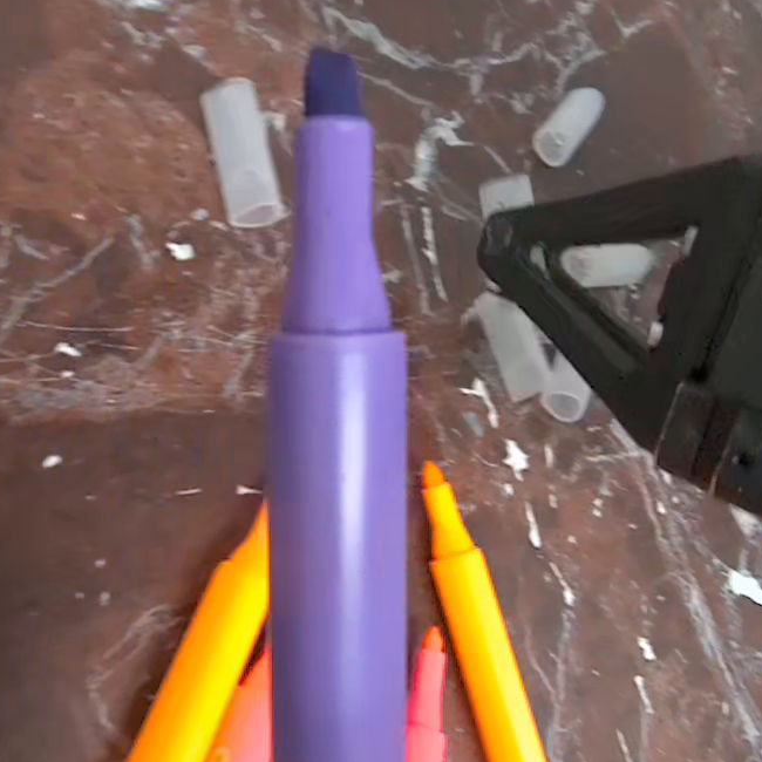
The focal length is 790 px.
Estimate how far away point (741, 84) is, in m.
0.432
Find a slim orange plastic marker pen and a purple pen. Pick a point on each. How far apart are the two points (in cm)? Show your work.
Slim orange plastic marker pen: at (460, 567), depth ≈ 22.6 cm
Purple pen: at (335, 356), depth ≈ 7.6 cm
Gap across the image ≈ 5.8 cm
Depth gap = 22.6 - 7.6 = 15.0 cm
Total distance = √(gap across the image² + depth gap²) = √(5.8² + 15.0²) = 16.1 cm
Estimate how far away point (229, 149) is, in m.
0.218
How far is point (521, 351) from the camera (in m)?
0.274
